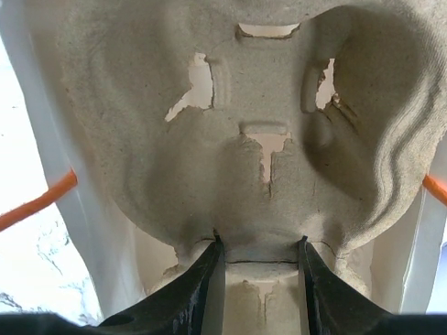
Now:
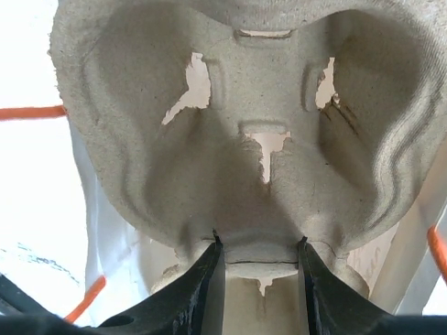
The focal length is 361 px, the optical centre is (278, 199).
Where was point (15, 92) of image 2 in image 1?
[2, 114]
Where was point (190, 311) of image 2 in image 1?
on the gripper
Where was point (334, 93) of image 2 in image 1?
moved
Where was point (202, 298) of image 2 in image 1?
on the gripper
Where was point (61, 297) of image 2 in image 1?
out of view
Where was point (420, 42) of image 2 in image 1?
moved
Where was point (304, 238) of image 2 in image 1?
moved
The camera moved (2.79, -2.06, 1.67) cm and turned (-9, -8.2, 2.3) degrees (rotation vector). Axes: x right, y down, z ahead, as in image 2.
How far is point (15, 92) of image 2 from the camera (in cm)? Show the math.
Match in image 1: (2, 114)
Lens distortion: small
With the camera's turn undone = (2, 114) rotated by (9, 8.2, -2.3) degrees = (62, 72)
Disparity in x = 62 - 15 = 47 px
Pixels from centre = 62 - 278 = -216 px
Depth = (focal length × move right - pixels from centre × move ahead) / disparity = (361 × 2.79 - (-216) × 1.67) / 47 = (1007.19 - (-360.72)) / 47 = 1367.91 / 47 = 29.1 cm
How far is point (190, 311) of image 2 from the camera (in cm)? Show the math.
Match in image 1: it moves with the camera, so can't triangulate
Estimated depth ≈ 7.6 cm
